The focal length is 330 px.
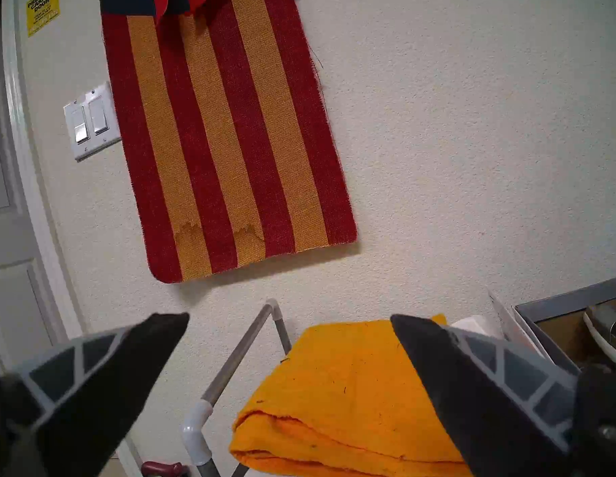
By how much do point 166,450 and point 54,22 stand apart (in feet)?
2.935

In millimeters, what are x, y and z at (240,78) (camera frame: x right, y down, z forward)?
(-102, -249, 488)

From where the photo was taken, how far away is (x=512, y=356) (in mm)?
78

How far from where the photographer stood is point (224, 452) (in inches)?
22.62

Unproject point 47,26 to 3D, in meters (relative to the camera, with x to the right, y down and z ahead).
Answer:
(-0.531, -0.437, 0.535)

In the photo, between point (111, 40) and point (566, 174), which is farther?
point (111, 40)

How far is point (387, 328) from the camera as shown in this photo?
1.222 feet

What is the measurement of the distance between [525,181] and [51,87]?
33.46 inches

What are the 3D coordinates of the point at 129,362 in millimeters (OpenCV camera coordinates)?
(-44, 31, 76)

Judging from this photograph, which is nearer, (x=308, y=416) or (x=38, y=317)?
(x=308, y=416)

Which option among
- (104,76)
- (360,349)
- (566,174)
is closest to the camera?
(360,349)

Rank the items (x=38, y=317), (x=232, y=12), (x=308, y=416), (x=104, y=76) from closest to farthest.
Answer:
(x=308, y=416)
(x=232, y=12)
(x=104, y=76)
(x=38, y=317)

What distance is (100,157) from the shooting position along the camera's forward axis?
21.39 inches

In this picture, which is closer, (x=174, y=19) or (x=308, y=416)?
(x=308, y=416)

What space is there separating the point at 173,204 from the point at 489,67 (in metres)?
0.526

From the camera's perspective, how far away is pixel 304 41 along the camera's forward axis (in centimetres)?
46.7

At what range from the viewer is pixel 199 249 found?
0.520 meters

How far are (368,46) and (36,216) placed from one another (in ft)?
2.229

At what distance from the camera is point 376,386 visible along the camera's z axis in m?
0.249

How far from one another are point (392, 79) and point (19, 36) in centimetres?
78.0

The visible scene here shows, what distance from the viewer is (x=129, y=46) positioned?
50.6cm

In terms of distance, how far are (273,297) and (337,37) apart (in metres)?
0.413

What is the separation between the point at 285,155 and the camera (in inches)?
19.46
